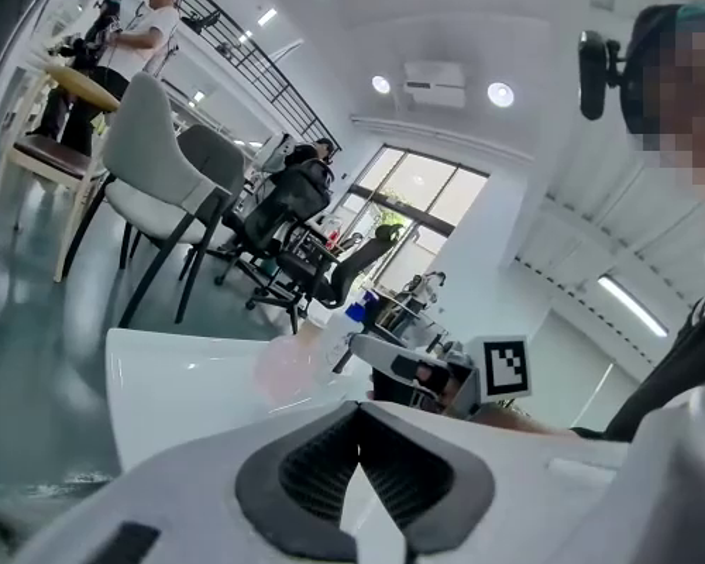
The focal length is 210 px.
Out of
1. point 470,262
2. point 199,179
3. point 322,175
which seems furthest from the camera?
point 470,262

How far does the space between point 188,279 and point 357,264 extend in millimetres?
1082

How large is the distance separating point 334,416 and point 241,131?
258.43 inches

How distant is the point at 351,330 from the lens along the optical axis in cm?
33.9

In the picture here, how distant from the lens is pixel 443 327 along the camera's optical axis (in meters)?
3.745

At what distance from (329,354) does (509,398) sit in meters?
0.260

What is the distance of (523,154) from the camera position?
338.7 centimetres

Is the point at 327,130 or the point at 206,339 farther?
the point at 327,130

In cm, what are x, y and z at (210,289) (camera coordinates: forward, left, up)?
(129.1, 95.1, -4.0)

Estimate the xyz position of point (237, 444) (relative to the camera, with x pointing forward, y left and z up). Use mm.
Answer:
(58, 41, -57)

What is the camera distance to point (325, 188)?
153.6 centimetres

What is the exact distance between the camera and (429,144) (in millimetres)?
5156

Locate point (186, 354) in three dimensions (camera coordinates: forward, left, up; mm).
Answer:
(197, 187, -78)

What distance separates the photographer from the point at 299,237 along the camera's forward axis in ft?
6.549

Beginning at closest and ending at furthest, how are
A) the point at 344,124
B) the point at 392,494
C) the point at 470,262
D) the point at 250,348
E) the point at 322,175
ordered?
the point at 392,494, the point at 250,348, the point at 322,175, the point at 470,262, the point at 344,124

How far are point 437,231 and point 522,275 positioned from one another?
2062 millimetres

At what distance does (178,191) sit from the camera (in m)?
0.491

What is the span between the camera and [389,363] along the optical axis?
0.200 metres

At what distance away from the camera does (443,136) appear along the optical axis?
14.848 ft

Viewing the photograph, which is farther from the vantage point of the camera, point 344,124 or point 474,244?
point 344,124

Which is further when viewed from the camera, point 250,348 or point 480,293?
point 480,293

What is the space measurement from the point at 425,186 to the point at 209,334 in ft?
18.575

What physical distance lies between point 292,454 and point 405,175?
6416mm
